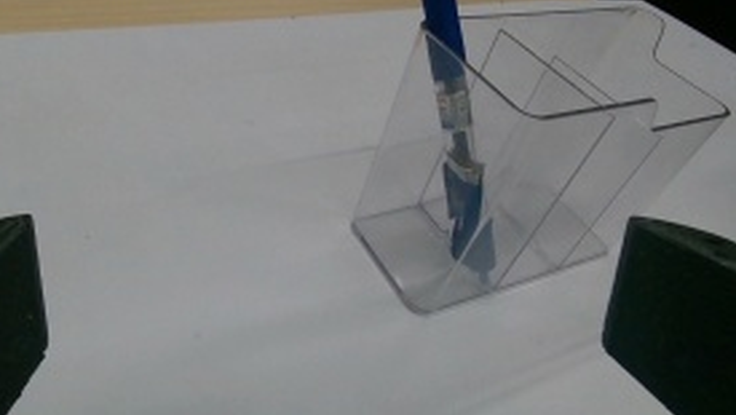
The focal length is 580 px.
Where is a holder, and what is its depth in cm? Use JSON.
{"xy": [592, 119], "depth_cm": 18.6}
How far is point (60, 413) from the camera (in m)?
0.191
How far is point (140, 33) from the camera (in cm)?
36.2
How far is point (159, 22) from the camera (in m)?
0.413
